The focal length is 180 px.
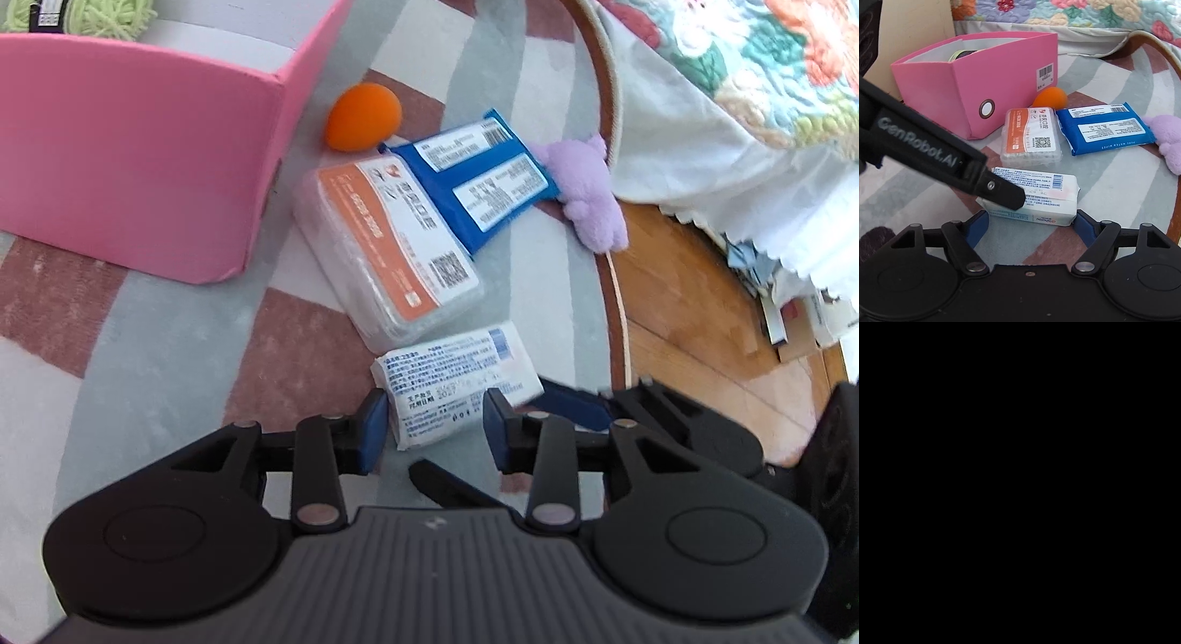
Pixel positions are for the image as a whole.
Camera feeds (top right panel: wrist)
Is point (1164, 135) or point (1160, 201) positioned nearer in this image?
point (1160, 201)

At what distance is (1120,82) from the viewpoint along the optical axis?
0.311 metres

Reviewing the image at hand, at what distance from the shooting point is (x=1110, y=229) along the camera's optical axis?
80mm

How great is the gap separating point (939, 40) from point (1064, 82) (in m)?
0.347

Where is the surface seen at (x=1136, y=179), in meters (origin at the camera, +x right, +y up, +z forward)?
(0.130, -0.019, 0.177)

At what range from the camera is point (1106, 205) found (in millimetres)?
162

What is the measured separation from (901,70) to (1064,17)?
370mm

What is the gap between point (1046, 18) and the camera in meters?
0.356

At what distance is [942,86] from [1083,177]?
18.9 centimetres

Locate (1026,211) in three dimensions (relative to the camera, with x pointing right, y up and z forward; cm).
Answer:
(0.5, -3.6, 12.9)

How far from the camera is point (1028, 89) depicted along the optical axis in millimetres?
265

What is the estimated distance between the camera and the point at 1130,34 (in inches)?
10.30

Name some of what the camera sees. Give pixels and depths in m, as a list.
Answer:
- pink open box (972, 99): 0.195 m
- white tissue pack (1038, 195): 0.133 m
- orange label (1031, 136): 0.187 m
- purple plush toy (1177, 148): 0.165 m
- orange sponge (1051, 98): 0.247 m
- striped rug (1118, 193): 0.168 m

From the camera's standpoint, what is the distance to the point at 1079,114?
231 mm

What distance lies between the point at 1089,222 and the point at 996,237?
0.084m

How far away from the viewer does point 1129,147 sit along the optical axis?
0.685 ft

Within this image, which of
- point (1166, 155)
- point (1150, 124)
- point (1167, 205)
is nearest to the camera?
point (1167, 205)

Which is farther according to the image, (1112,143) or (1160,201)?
(1112,143)
